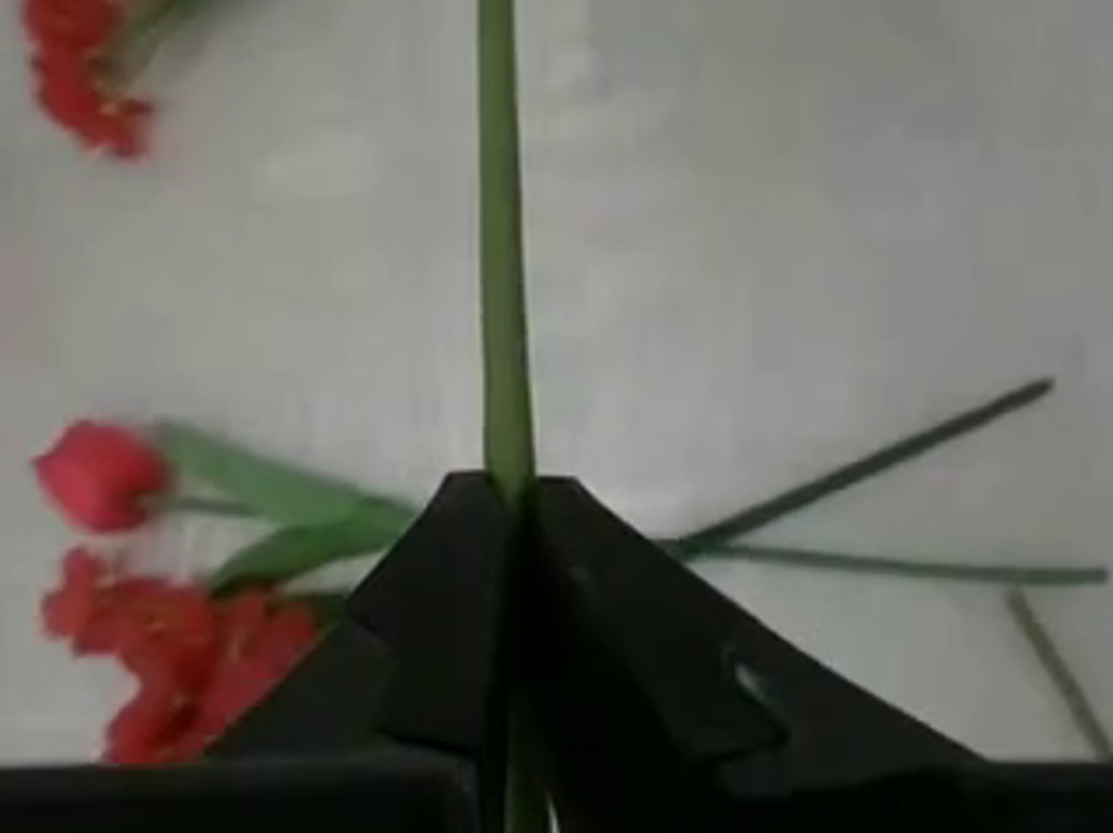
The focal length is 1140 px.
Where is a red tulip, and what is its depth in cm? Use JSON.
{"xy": [99, 470], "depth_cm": 38.1}
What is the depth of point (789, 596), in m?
0.32
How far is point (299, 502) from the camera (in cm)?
36.7
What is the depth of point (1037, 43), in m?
0.32
